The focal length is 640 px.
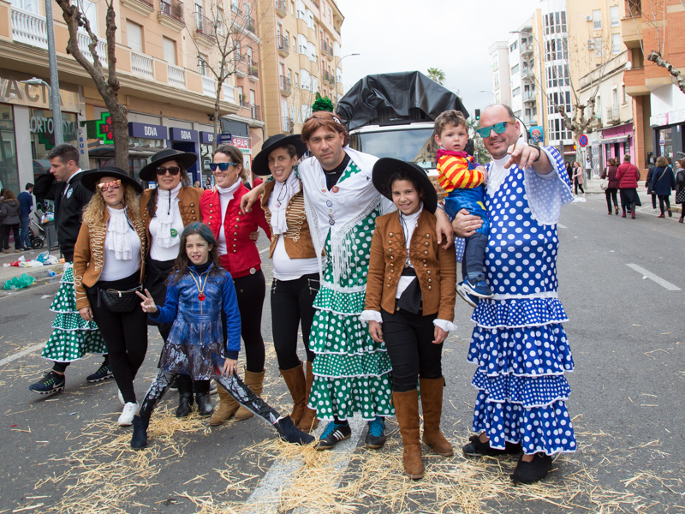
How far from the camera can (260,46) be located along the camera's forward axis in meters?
45.1

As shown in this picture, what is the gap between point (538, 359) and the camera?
10.4 feet

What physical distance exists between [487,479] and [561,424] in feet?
1.57

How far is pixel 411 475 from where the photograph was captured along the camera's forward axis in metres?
3.34

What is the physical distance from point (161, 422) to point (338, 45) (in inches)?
2907

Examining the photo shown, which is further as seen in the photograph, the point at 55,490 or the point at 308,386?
the point at 308,386

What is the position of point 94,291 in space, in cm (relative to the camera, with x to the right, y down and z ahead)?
(-170, 24, 441)

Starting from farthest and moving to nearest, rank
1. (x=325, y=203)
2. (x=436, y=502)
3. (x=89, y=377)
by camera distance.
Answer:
(x=89, y=377) → (x=325, y=203) → (x=436, y=502)

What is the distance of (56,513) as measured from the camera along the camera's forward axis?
3.20 m

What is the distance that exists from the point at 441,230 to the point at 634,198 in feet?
54.9

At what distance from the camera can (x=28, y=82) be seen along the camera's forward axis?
18074 mm

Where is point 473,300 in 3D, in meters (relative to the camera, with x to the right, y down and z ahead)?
(0.70, 0.23, 3.41)

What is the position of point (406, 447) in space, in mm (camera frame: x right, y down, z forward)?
(344, 1025, 3437)

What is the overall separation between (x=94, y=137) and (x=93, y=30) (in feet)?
13.6

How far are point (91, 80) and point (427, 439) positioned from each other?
68.7 ft

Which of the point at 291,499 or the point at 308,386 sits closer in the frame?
the point at 291,499

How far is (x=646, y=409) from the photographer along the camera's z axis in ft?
13.8

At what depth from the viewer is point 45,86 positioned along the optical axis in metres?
18.8

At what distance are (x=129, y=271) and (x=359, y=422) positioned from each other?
74.1 inches

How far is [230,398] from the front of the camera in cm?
441

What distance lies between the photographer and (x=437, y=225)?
336cm

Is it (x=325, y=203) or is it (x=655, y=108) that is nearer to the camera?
(x=325, y=203)

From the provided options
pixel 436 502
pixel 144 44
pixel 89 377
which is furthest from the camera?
pixel 144 44
